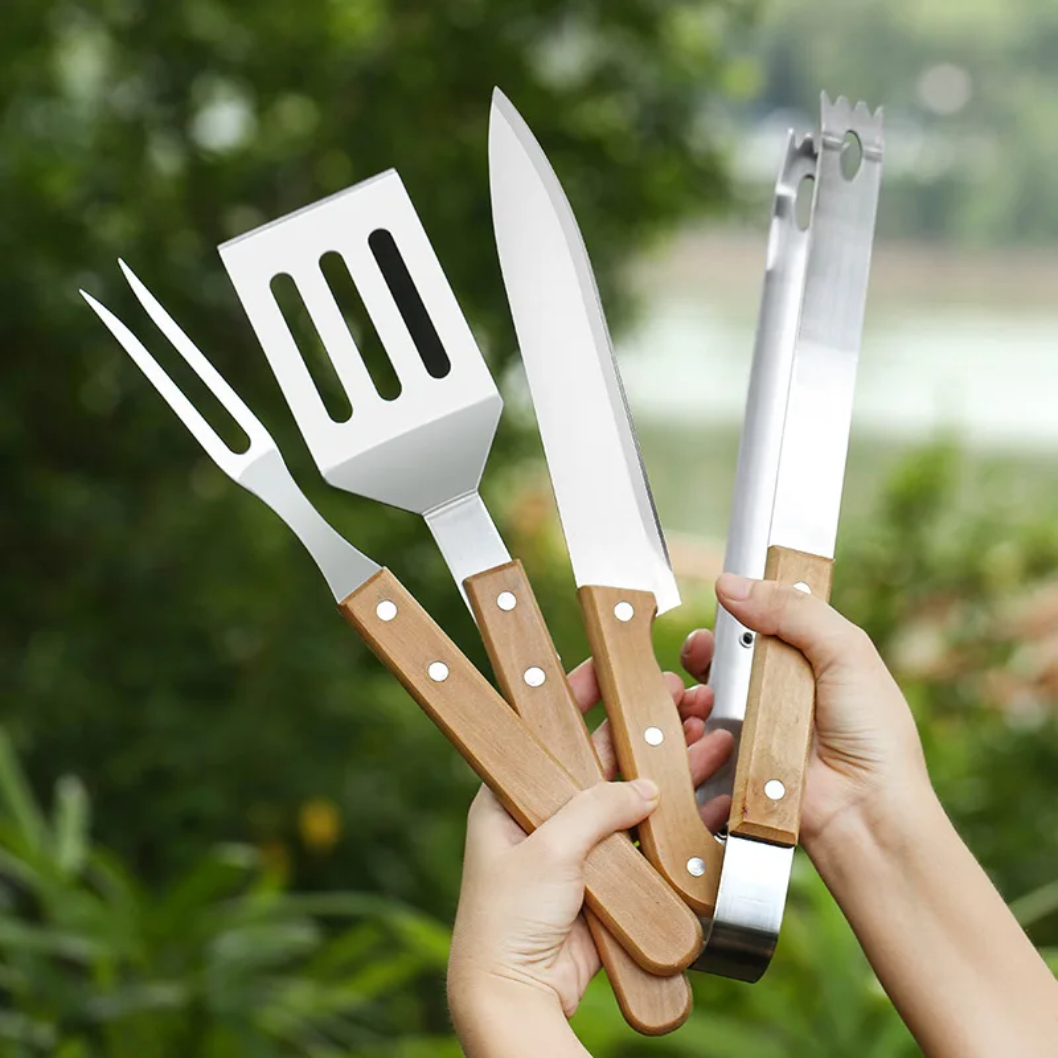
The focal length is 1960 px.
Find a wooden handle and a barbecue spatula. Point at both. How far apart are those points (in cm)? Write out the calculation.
Wooden handle: pixel (574, 751), depth ≈ 75.6 cm
Barbecue spatula: pixel (425, 462), depth ≈ 75.3 cm
Gap across the image ≈ 12.6 cm
Depth gap = 75.6 - 75.3 = 0.3 cm
Total distance = √(gap across the image² + depth gap²) = √(12.6² + 0.3²) = 12.6 cm
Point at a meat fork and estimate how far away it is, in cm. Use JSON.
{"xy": [419, 653], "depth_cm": 74.5}
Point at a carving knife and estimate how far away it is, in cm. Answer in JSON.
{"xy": [595, 492], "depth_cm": 78.2}
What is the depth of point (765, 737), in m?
0.726
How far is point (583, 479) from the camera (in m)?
0.784
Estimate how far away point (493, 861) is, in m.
0.724
